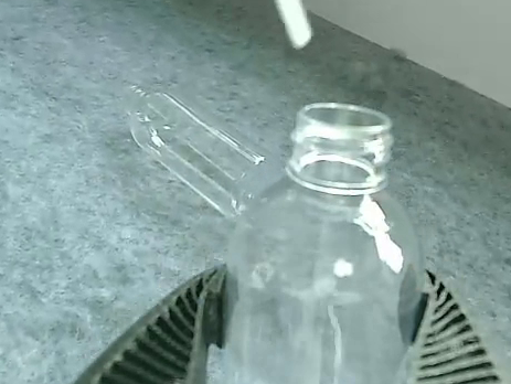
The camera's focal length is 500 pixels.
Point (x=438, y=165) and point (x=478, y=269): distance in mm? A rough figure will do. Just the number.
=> 94
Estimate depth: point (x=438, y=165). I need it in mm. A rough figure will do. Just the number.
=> 343
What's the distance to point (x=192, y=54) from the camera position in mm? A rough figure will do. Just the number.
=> 415
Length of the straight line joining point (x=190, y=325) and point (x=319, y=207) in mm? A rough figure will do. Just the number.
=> 35
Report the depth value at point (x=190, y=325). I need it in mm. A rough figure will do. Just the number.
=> 101
